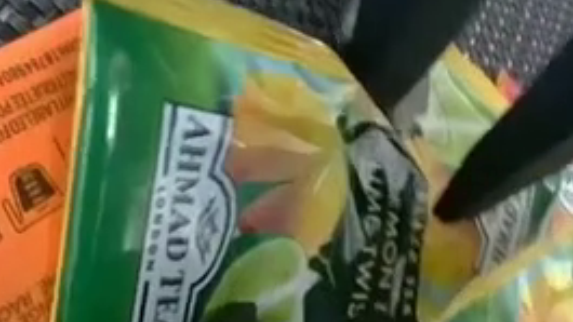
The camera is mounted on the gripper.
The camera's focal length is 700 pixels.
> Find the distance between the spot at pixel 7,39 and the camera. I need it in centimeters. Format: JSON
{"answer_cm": 9.2}
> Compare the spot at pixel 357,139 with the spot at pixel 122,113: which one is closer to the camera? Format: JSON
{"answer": "spot at pixel 122,113"}
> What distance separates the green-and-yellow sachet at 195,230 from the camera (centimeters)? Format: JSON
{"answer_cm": 9.7}
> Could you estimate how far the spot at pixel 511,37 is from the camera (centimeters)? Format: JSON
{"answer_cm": 18.2}
